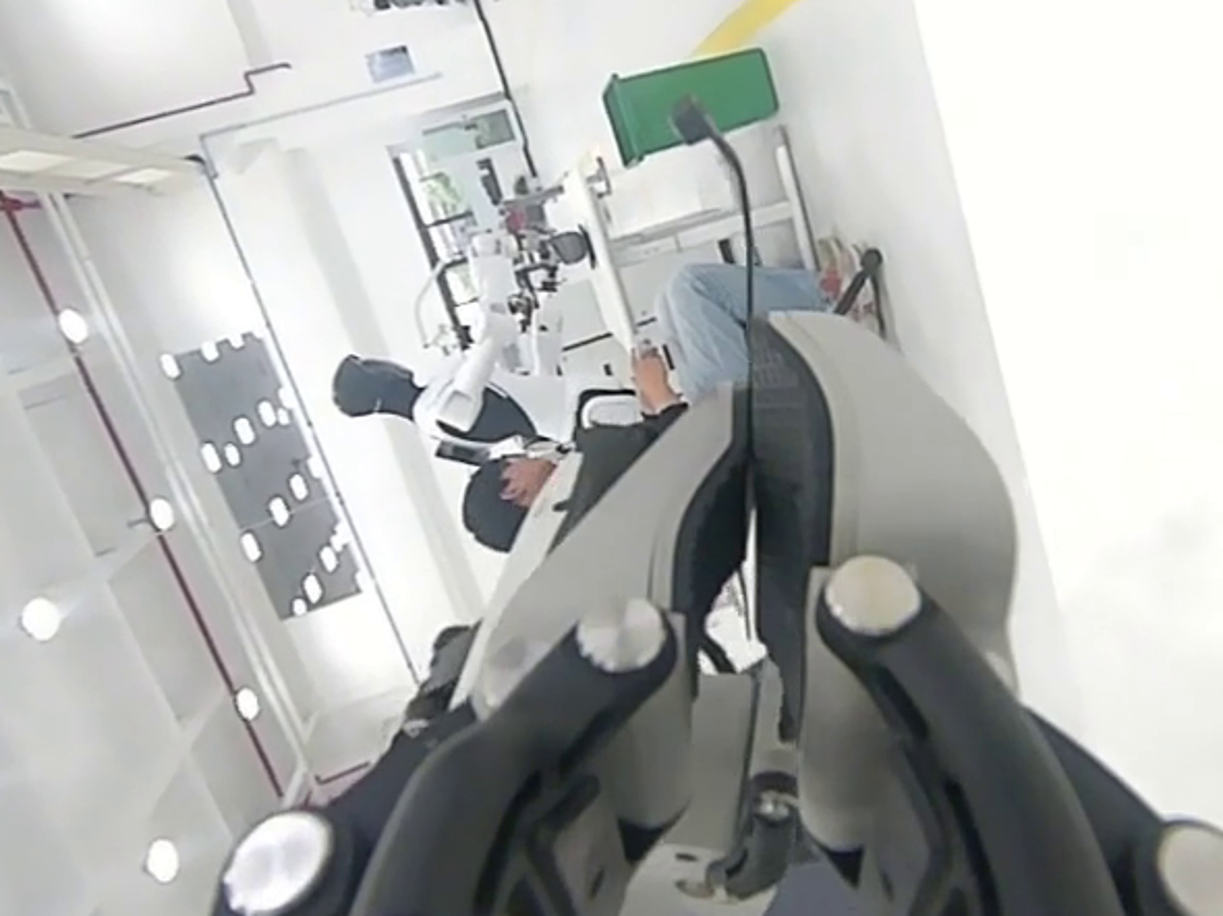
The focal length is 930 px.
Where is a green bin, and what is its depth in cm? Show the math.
Position in the image: (732, 83)
Opposite edges: (609, 124), (771, 81)
Apparent size = √((771 - 609)² + (124 - 81)²) = 168 px
Physical size ≈ 47.6 cm
Distance from the camera = focal length × physical size / apparent size = 930 × 47.6 / 168 = 263.5 cm
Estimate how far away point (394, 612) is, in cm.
724.2
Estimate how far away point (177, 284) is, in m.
6.949
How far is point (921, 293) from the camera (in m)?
2.158
